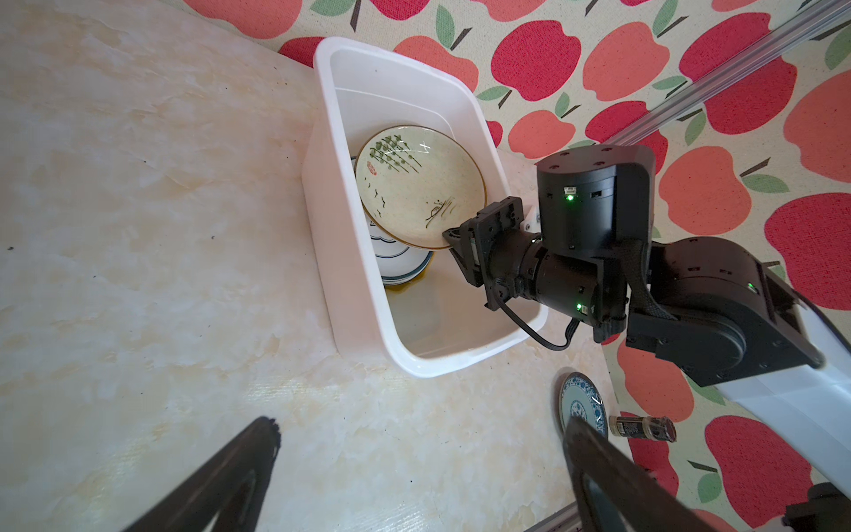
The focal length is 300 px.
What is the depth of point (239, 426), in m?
0.306
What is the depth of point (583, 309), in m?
0.221
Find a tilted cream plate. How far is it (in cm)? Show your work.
Position in the image: (415, 185)
Opposite edges: (378, 226), (456, 142)
Span in pixels = sqrt((456 - 378)**2 + (226 - 142)**2) = 115 px
Actual span ~ 16.1 cm
Distance from the camera = focal length * actual span / span in pixels = 300 * 16.1 / 115 = 42.0 cm
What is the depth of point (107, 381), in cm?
26.5
